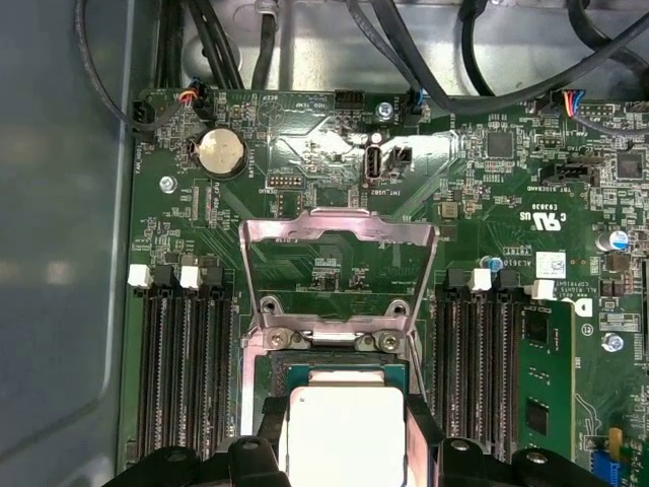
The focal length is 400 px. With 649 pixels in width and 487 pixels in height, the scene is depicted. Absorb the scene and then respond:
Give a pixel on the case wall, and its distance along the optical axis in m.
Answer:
(50, 254), 0.129 m

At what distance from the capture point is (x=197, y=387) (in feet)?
0.556

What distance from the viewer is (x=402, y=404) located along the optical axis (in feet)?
0.478

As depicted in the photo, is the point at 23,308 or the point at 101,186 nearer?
the point at 23,308

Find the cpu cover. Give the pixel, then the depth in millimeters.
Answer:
[340, 224], 170 millimeters

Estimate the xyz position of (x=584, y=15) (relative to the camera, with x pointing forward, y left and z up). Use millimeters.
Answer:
(168, -110, 98)

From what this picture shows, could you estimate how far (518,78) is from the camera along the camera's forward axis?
0.634ft

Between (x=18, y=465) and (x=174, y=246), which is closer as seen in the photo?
(x=18, y=465)

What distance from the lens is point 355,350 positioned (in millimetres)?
161

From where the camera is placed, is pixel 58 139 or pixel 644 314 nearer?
pixel 58 139

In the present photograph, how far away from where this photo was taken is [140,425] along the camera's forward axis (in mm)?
168

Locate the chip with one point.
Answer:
(346, 422)

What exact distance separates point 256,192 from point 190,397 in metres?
0.091

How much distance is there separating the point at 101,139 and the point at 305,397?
0.126m

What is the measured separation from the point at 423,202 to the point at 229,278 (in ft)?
0.297

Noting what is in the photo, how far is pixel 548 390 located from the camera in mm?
149

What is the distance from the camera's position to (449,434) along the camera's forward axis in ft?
0.550

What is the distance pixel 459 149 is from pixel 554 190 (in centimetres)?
4.5

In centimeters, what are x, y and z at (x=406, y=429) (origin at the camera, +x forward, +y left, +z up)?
(14.5, -3.0, -6.6)

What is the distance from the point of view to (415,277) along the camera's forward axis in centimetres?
17.4
